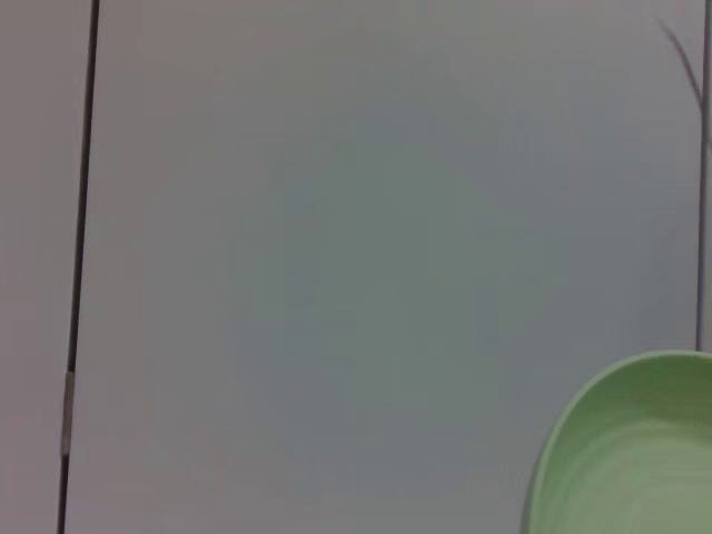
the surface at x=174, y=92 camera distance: 39.6 cm.
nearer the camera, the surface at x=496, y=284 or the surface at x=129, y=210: The surface at x=129, y=210.
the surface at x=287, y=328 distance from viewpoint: 41.5 cm.
